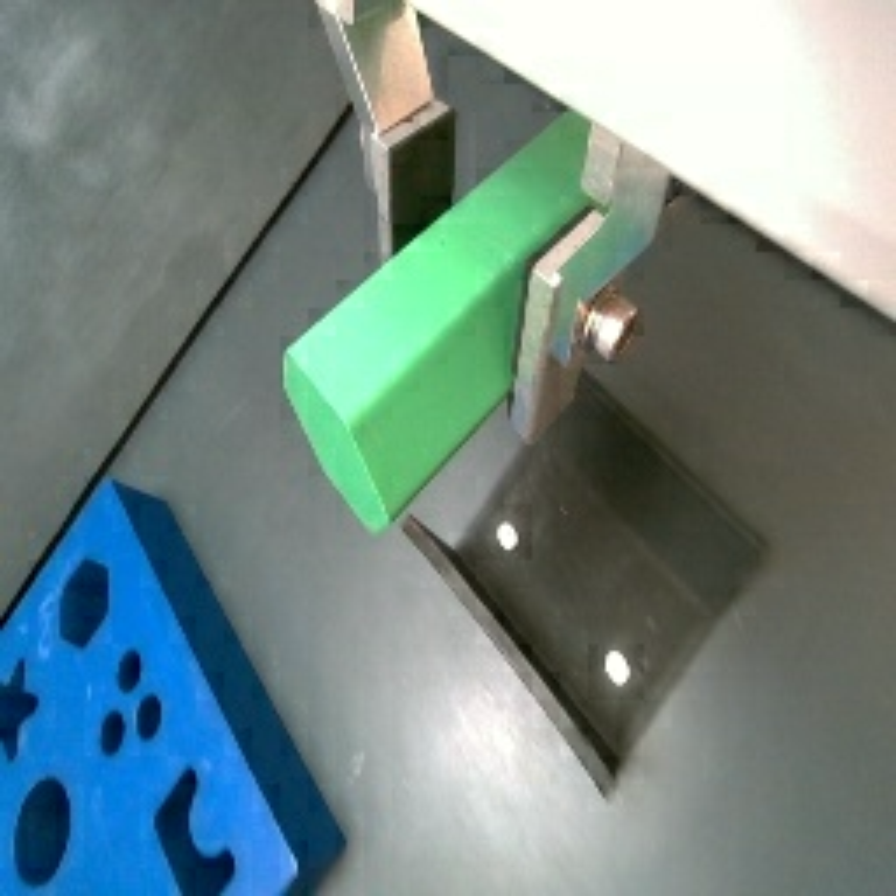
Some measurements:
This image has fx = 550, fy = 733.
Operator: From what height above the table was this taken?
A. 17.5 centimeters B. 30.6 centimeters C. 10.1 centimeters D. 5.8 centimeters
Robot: B
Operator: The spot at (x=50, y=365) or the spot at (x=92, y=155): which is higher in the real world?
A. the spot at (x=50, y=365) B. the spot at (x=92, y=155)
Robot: B
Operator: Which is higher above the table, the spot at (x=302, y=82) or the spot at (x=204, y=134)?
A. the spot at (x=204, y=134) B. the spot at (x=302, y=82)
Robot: A
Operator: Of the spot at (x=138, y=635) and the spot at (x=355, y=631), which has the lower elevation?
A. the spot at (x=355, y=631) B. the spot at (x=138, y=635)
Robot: A
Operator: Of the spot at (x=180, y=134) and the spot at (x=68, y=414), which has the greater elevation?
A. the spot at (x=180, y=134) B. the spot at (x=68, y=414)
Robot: A
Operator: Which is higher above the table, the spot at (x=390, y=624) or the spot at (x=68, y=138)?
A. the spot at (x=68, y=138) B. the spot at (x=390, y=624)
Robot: A
